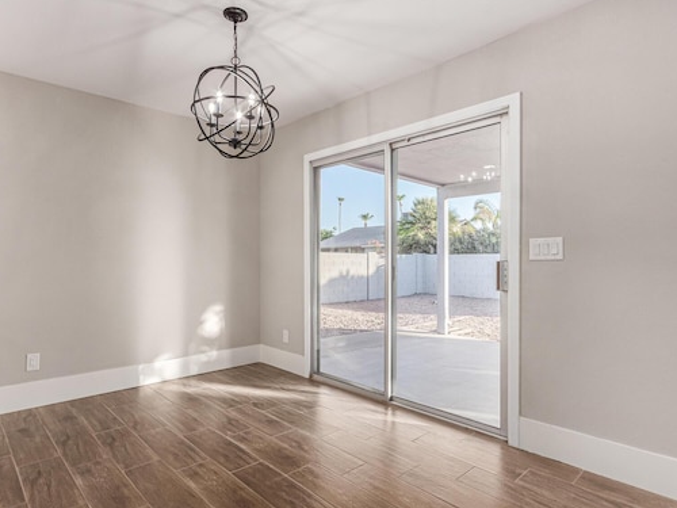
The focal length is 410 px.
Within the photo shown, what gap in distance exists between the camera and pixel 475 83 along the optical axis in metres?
2.83

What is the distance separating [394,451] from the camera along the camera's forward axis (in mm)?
2493

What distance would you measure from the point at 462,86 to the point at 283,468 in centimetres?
270

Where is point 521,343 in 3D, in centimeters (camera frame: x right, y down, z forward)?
(113, 55, 259)

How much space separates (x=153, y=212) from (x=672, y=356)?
392cm

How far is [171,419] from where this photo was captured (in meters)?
2.94

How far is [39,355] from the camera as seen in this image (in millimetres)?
3160

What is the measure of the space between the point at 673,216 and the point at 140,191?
388 centimetres

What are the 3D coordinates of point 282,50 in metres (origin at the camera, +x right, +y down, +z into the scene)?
(-0.39, -1.40, 2.84)

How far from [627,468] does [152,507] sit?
2.39m

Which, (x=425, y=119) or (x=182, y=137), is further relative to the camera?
(x=182, y=137)

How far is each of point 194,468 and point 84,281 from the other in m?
2.02

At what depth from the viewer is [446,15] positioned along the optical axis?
8.04 ft

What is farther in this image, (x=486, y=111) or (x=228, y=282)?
(x=228, y=282)

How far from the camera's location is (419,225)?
3.29 metres

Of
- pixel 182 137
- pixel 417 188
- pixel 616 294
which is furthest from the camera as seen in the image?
pixel 182 137

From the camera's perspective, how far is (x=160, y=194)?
3.87 metres

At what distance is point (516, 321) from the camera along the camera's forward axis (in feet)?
8.53

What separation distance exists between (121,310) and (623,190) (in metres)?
3.82

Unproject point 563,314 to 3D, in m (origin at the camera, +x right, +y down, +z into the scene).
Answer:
(1.30, 0.35, 2.42)

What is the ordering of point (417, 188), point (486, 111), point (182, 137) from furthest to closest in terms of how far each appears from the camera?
point (182, 137)
point (417, 188)
point (486, 111)

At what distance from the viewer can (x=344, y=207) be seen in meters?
3.90
